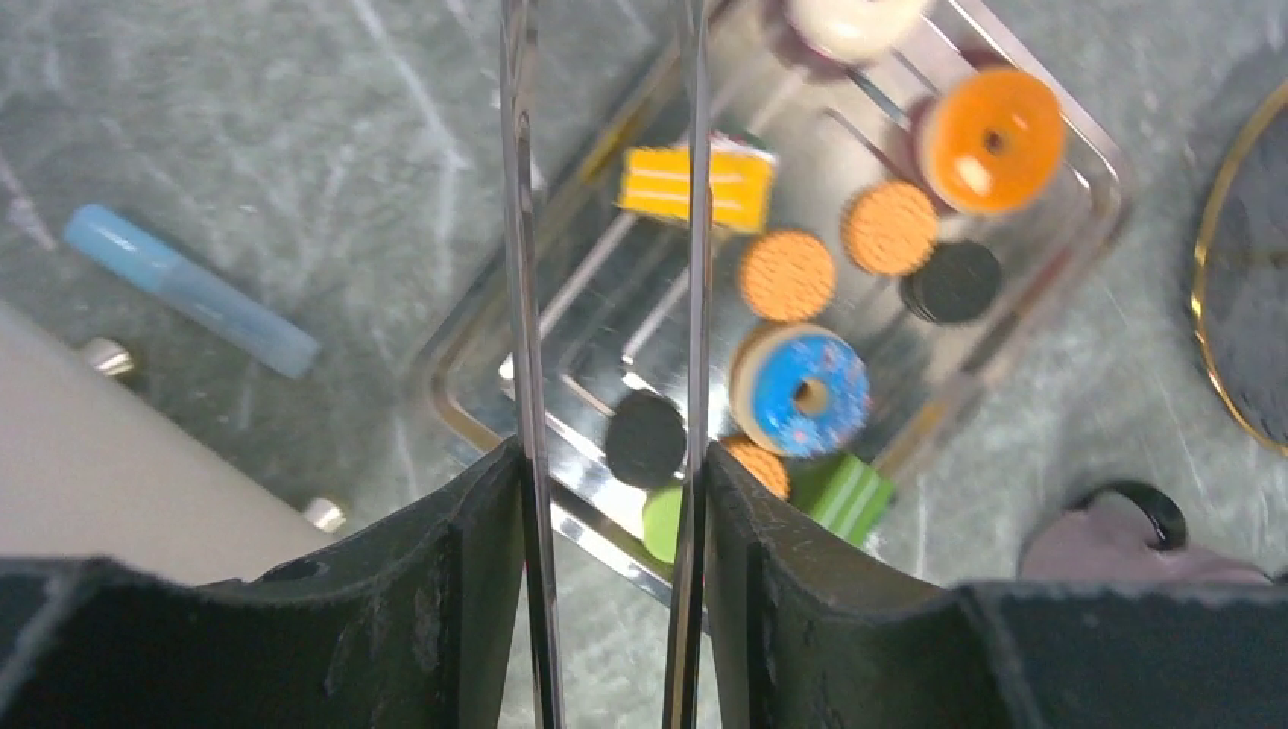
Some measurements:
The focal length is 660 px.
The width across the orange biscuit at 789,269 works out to 5.1cm.
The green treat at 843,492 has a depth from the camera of 35.4cm.
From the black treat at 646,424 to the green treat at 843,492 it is 11.4cm.
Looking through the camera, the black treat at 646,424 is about 34.5cm away.
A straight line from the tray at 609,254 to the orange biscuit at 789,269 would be 9.3cm long.
